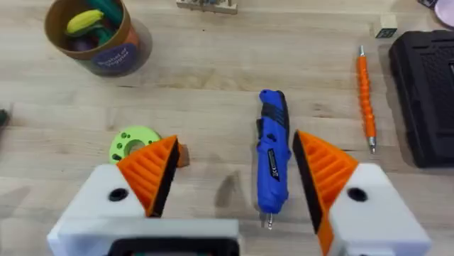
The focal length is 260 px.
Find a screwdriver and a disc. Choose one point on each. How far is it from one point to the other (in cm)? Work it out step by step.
Screwdriver: at (272, 146), depth: about 41.2 cm
Disc: at (131, 141), depth: about 44.8 cm
Gap across the image: about 23.6 cm
Depth gap = 44.8 - 41.2 = 3.6 cm
Distance = sqrt(gap across the image^2 + depth gap^2) = sqrt(23.6^2 + 3.6^2) = 23.9 cm
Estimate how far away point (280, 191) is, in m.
0.388
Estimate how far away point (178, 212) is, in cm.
42.5
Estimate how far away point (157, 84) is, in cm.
49.8
